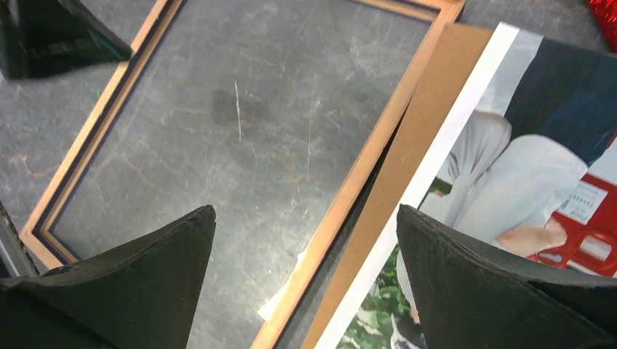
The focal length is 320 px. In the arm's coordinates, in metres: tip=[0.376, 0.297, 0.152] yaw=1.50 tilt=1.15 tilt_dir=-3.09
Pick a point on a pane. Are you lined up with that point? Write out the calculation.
Pane: at (313, 56)
Spot straight below the gripper: (347, 230)
Offset right in the image ~ -0.029 m
Offset up in the image ~ 0.180 m
Image right, in the arm's axes = (cos(yaw), sin(yaw)) = (cos(1.50), sin(1.50)) = (0.071, 0.997)
Image up, in the arm's axes = (-sin(yaw), cos(yaw)) = (-0.997, 0.071)
Move = offset right * image right + offset up * image up = -0.029 * (0.071, 0.997) + 0.180 * (-0.997, 0.071) = (-0.182, -0.016) m
Goal = tip + move = (0.376, 0.297) + (-0.182, -0.016) = (0.194, 0.281) m
Distance to move = sqrt((-0.182)**2 + (-0.016)**2) = 0.183 m
Lined up (within 0.02 m)? 0.183 >= 0.02, so no
